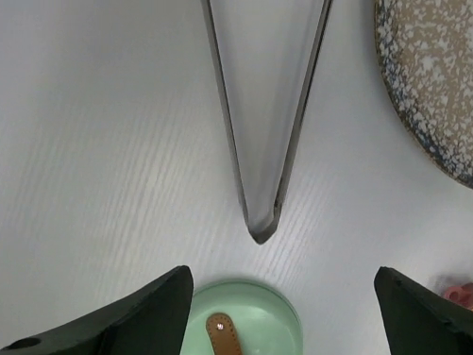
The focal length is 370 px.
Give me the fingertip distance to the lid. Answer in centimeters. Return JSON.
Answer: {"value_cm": 13.7}
